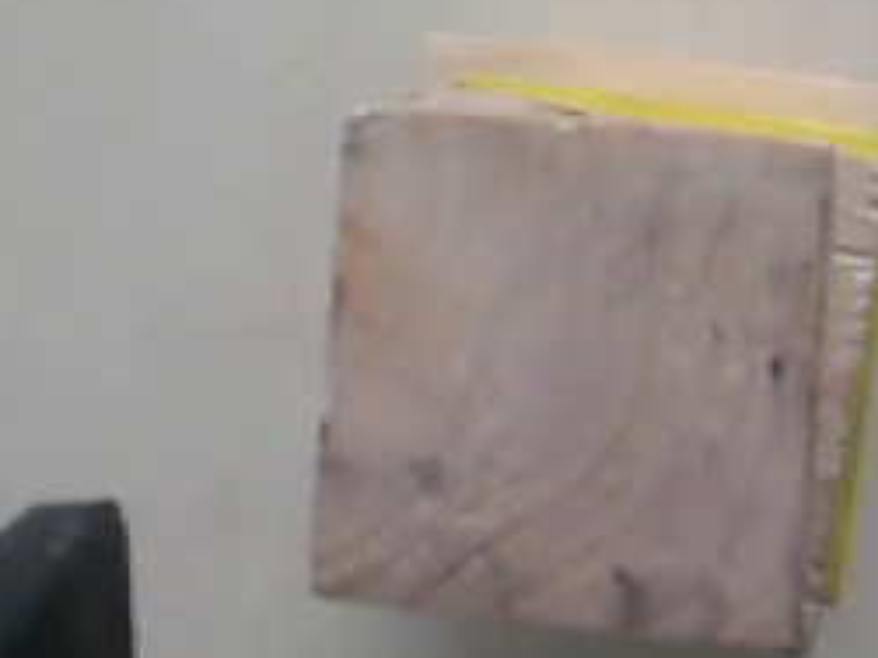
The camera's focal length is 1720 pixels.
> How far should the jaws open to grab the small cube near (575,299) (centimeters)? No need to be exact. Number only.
4
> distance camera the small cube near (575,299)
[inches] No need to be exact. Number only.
5
